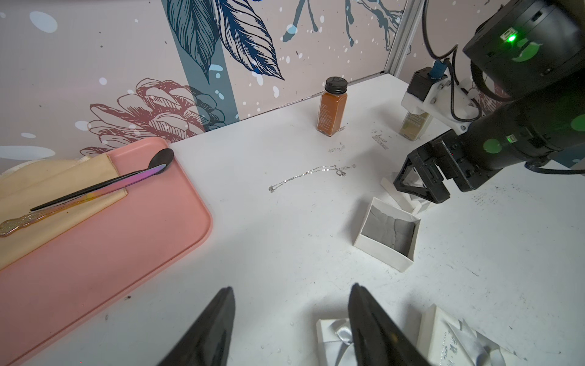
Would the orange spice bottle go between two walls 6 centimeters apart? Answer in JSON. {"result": true}
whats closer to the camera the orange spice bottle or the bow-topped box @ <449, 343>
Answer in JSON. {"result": "bow-topped box"}
